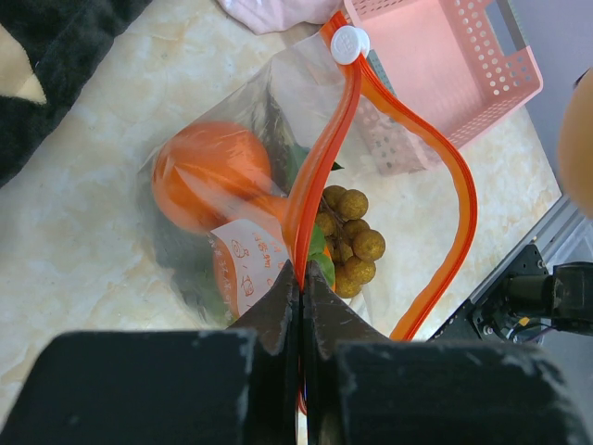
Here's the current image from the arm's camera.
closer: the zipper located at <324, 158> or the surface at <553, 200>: The zipper located at <324, 158>.
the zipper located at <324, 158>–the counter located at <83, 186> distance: 26.9 cm.
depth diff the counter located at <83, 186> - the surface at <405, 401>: 27.9 cm.
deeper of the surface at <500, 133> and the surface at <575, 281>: The surface at <500, 133>.
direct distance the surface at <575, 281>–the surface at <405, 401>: 53.3 cm.
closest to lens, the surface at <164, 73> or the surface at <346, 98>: The surface at <346, 98>.
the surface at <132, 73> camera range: 33.7 cm.
